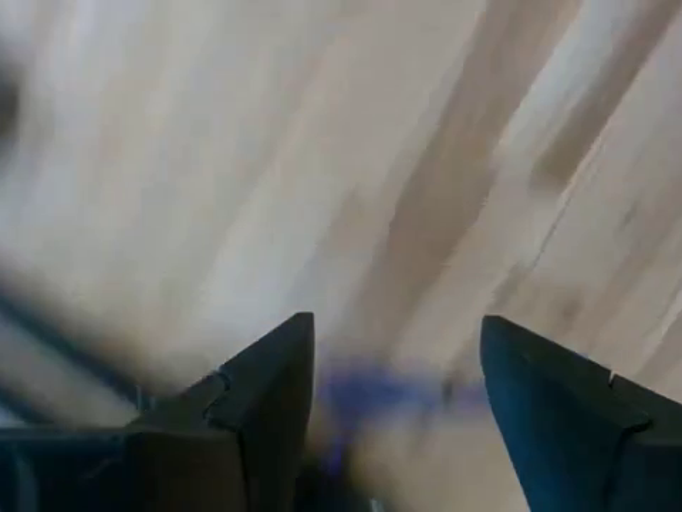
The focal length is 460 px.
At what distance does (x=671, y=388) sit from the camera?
0.255 metres

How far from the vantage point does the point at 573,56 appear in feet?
0.826

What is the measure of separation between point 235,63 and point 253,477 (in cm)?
26.7

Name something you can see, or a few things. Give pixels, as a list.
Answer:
- blurred purple cable (391,391)

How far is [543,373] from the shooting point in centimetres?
7.3

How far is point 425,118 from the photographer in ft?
0.872

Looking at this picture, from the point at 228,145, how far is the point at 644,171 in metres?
0.241

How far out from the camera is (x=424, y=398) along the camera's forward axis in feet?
0.906

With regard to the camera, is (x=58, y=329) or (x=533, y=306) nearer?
(x=533, y=306)

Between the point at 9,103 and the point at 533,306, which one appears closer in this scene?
the point at 533,306

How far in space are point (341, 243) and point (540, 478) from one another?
209mm

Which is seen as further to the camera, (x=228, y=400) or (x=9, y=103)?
(x=9, y=103)

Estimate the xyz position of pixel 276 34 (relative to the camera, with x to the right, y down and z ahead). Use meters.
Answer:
(-0.038, -0.132, 0.275)

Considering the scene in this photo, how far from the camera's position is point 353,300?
0.279 meters

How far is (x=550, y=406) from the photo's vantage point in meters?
0.070

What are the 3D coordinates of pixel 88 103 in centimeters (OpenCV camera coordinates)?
(-16.0, -9.7, 29.4)

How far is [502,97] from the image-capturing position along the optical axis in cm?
25.9

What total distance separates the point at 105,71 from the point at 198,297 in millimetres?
153
